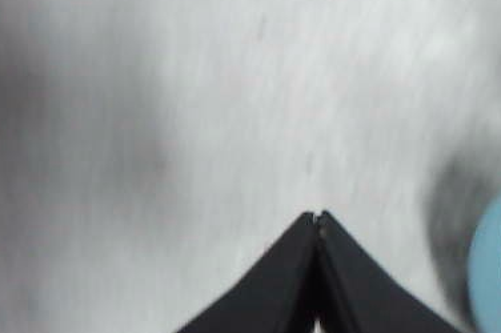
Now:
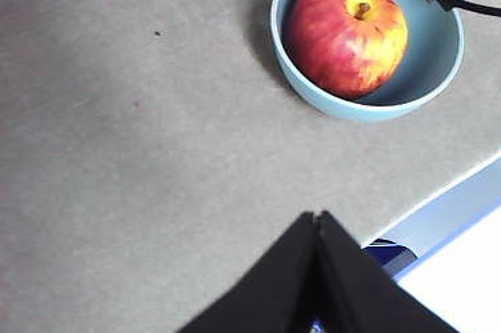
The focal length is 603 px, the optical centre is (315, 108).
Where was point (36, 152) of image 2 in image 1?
[129, 284]
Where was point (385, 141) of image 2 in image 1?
out of view
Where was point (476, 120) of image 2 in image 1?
out of view
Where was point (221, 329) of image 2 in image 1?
on the gripper
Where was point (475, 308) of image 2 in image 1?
out of view
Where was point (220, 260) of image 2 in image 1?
out of view
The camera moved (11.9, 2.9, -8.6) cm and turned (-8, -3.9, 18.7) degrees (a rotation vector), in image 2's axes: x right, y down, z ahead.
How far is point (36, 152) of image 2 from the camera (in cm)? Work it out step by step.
In image 1: (129, 284)
Lens distortion: small
Without the rotation = (129, 284) rotated by (8, 3.9, -18.7) degrees = (227, 236)
Shift in x = 227 - 36 = 191 px
Pixels from centre = 227 - 315 = -88 px
Depth = (focal length * move right - pixels from centre * move ahead) / shift = (603 * 11.9 - (-88) * (-8.6)) / 191 = (7175.7 - 756.8) / 191 = 6418.9 / 191 = 33.6 cm
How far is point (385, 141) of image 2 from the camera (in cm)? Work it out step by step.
In image 1: out of view, so can't triangulate
Depth: about 41.1 cm
